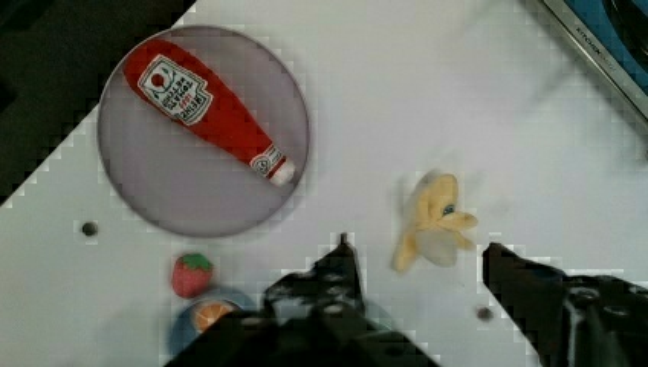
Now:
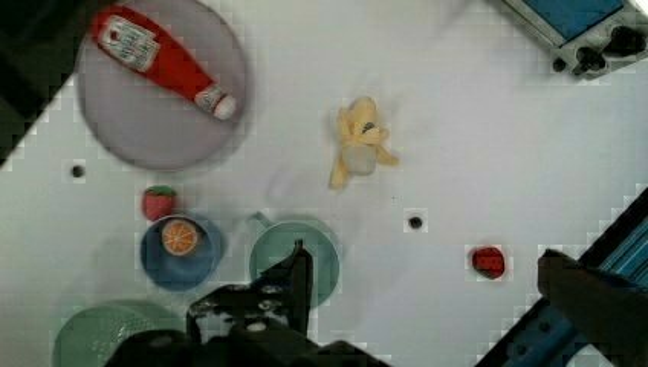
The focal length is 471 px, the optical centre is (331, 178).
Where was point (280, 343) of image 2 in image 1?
on the gripper
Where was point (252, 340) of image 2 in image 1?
on the gripper
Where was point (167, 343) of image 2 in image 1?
on the gripper
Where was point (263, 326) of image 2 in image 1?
on the gripper
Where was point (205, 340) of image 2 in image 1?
on the gripper
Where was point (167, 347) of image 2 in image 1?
on the gripper
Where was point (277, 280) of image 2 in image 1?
on the gripper
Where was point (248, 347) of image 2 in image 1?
on the gripper
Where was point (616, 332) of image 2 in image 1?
on the gripper
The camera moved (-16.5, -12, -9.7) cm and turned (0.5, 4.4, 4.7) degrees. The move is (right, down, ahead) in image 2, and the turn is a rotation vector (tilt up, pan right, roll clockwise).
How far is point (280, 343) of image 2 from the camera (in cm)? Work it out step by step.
Same point in image 1: it moves with the camera, so can't triangulate
Depth ~ 9.6 cm
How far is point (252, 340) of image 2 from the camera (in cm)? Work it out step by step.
Same point in image 1: it moves with the camera, so can't triangulate
Depth ~ 9.7 cm
